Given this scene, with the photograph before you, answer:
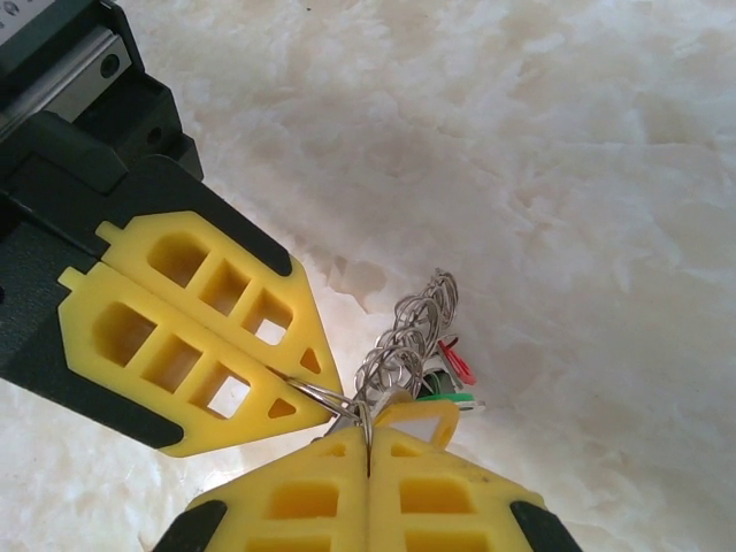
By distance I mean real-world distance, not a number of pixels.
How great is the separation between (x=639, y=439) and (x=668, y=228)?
10.8 centimetres

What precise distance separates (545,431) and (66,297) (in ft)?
0.656

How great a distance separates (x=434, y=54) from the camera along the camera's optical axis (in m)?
0.333

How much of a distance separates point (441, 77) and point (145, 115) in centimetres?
25.0

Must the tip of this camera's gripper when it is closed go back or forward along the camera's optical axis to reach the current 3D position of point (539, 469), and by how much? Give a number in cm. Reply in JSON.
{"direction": "forward", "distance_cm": 11.2}

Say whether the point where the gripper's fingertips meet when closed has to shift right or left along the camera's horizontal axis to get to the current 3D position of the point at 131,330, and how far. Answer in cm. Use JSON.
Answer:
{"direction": "left", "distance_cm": 5.3}

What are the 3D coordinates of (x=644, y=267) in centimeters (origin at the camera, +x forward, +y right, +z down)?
(22.6, 13.9, -0.7)

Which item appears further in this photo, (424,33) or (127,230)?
(424,33)

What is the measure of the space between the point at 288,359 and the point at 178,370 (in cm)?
2.5

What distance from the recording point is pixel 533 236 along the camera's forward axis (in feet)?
0.825

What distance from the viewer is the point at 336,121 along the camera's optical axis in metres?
0.338

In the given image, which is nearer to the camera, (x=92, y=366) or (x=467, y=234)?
(x=92, y=366)

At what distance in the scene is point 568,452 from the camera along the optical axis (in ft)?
0.671

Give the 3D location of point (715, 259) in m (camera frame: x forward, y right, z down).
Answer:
(0.217, 0.169, -0.010)

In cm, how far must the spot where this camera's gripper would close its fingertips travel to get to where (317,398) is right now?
2.3

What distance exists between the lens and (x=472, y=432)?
22.1 cm

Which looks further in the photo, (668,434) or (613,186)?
(613,186)

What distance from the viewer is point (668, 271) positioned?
0.221m

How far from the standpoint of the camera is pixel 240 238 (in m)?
0.104

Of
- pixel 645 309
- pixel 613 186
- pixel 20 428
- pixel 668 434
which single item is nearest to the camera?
pixel 668 434

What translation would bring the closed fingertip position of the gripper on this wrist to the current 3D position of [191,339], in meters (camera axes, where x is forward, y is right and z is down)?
(0.003, -0.038, -0.023)

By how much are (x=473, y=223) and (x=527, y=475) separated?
138 mm

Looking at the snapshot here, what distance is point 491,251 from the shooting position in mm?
256

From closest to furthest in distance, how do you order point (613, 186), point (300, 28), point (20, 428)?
point (613, 186), point (20, 428), point (300, 28)

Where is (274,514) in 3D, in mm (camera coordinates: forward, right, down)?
(69, -14, 36)

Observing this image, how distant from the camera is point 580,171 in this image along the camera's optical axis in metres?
0.258
